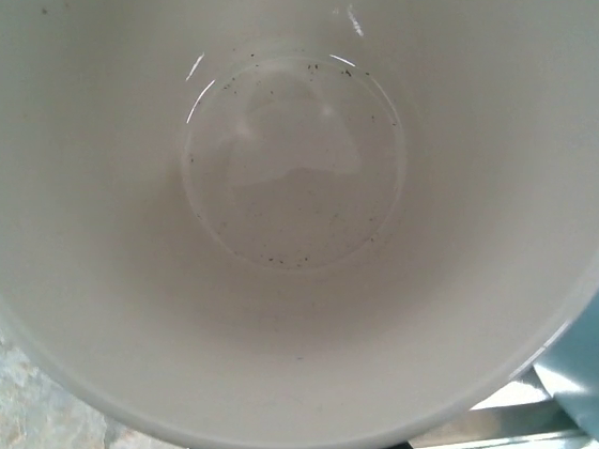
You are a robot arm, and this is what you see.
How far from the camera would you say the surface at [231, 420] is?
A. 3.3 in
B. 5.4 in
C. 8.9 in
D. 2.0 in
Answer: D
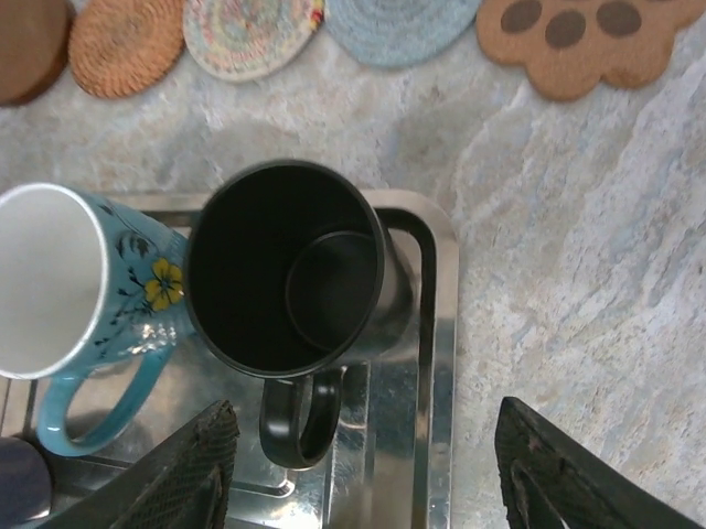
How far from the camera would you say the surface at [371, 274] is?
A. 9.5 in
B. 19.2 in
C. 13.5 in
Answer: A
